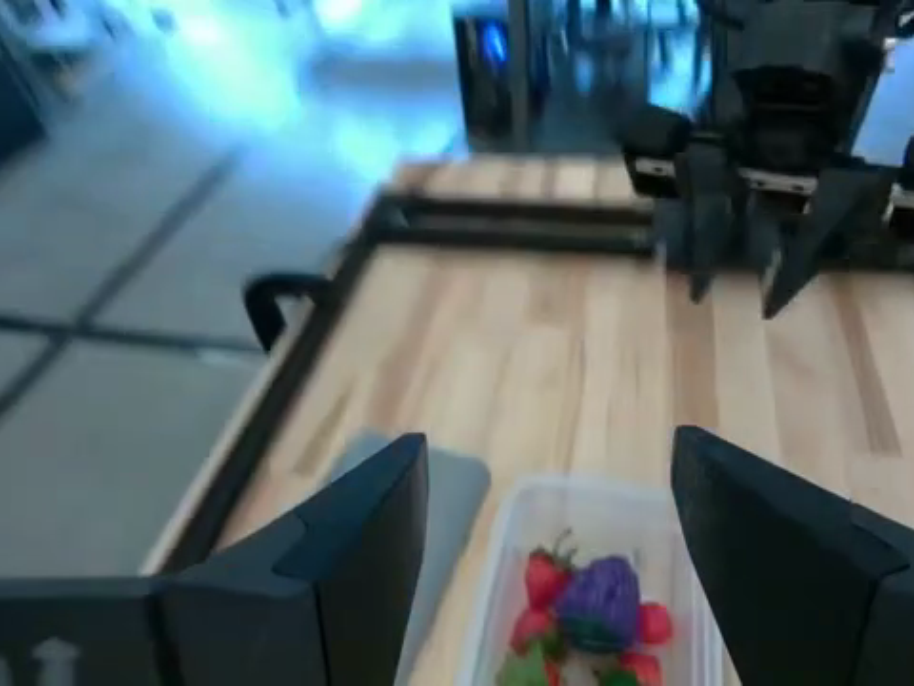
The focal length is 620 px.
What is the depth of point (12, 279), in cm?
213.1
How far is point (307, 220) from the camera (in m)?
2.227
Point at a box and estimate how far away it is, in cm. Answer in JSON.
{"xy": [621, 517], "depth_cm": 44.0}
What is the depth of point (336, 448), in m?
0.500
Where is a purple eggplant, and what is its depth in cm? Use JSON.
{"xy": [600, 599], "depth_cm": 35.1}
